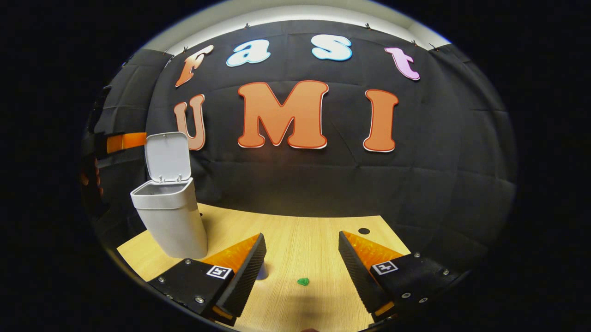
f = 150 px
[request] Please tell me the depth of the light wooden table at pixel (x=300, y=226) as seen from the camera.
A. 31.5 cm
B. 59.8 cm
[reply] B
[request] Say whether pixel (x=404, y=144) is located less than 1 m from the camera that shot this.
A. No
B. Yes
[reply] B
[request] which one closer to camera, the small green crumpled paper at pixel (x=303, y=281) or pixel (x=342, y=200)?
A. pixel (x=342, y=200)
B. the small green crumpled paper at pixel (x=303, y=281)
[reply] B
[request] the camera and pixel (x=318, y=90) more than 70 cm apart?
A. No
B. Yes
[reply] A
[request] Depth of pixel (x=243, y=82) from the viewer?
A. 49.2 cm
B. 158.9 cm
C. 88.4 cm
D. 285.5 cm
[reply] A
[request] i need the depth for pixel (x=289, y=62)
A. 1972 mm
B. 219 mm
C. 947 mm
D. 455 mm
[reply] D
